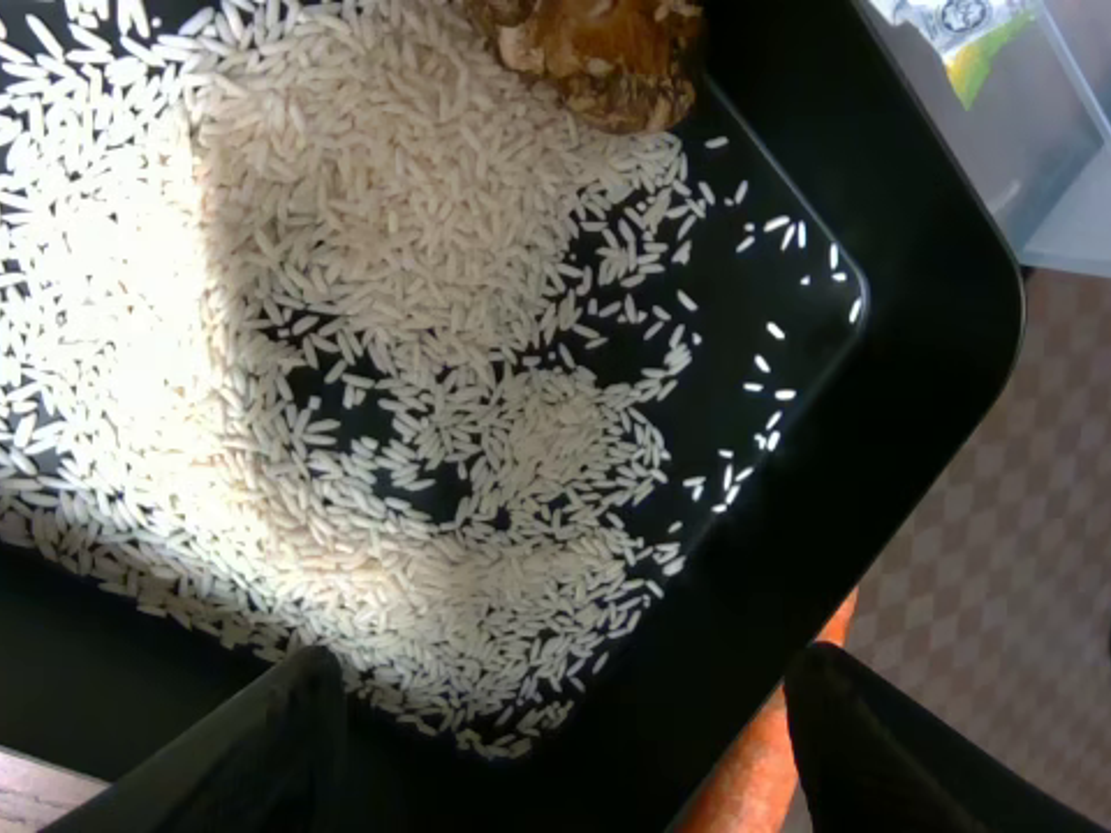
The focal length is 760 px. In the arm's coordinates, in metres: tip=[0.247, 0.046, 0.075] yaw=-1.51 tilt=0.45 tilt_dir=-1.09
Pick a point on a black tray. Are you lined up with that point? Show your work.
Black tray: pixel (910, 348)
Going straight down, the gripper lands at: (413, 474)
Offset right in the image: about 0.129 m
Offset up in the image: about 0.023 m
Image right, in the arm's axes = (cos(yaw), sin(yaw)) = (cos(-1.51), sin(-1.51)) = (0.061, -0.998)
Image up, in the arm's axes = (-sin(yaw), cos(yaw)) = (0.998, 0.061)
Move = offset right * image right + offset up * image up = 0.129 * (0.061, -0.998) + 0.023 * (0.998, 0.061) = (0.031, -0.127) m
New position = tip + move = (0.247, 0.046) + (0.031, -0.127) = (0.278, -0.081) m
Length of the move = sqrt(0.031^2 + (-0.127)^2) = 0.131 m
Lined up (within 0.02 m)? 0.131 >= 0.02, so no
